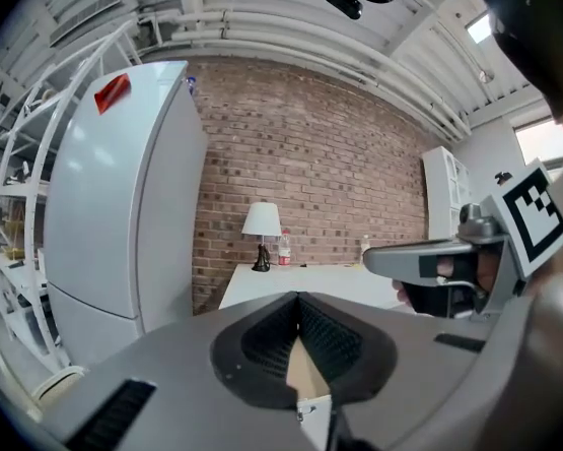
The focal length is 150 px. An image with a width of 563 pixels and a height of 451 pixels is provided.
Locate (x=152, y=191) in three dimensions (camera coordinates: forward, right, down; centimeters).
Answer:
(39.6, -40.3, -10.1)

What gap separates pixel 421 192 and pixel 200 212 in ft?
6.912

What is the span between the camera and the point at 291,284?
616 mm

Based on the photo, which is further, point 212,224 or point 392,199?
point 392,199

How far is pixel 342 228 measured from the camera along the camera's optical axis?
42.32 inches

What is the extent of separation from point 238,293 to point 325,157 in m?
1.046

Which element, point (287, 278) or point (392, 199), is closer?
point (287, 278)

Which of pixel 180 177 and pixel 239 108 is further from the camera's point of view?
pixel 239 108

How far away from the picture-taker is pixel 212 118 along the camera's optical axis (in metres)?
0.910

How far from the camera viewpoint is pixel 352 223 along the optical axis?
3.590 ft

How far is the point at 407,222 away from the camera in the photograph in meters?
1.222

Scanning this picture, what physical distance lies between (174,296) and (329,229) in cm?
98.6

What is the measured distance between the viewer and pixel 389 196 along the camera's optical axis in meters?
1.178

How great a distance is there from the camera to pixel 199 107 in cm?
88.9

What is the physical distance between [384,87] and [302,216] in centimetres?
167.7

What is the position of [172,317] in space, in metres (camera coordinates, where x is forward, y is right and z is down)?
(0.540, -0.474, 0.400)

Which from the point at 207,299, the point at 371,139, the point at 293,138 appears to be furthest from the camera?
the point at 371,139

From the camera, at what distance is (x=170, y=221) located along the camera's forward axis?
0.544 m

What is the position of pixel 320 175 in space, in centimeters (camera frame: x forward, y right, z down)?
(105.0, 27.8, -36.5)

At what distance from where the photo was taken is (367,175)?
1135mm

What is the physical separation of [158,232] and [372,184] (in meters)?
1.432

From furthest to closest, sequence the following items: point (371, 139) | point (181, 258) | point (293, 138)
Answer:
point (371, 139)
point (293, 138)
point (181, 258)

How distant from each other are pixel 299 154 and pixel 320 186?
27.1 centimetres
